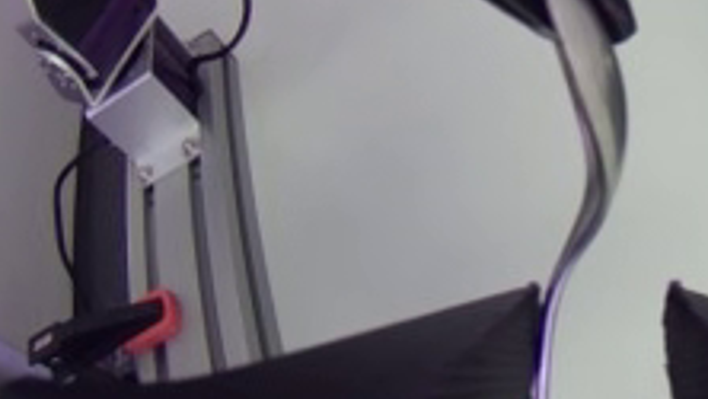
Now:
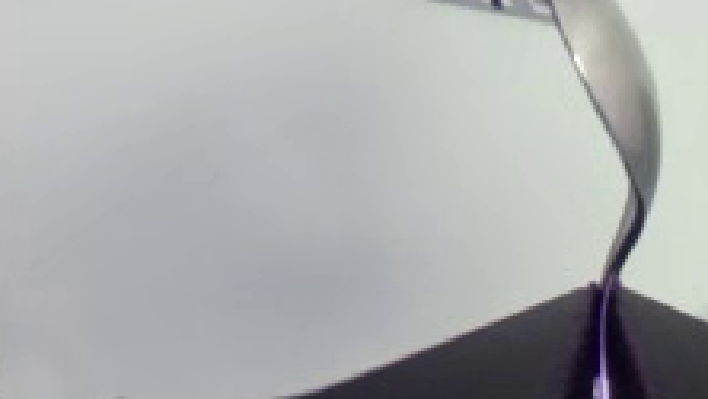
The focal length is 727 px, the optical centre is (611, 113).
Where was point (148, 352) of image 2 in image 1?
out of view
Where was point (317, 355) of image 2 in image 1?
out of view
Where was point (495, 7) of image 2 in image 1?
out of view
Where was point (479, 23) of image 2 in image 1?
out of view
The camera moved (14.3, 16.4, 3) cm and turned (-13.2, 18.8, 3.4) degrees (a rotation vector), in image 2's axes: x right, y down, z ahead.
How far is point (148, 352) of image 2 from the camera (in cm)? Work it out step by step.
Match in image 1: out of view, so can't triangulate
Depth: about 21.6 cm
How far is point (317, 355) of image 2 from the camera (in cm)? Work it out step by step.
Match in image 1: out of view, so can't triangulate
Depth: about 22.3 cm
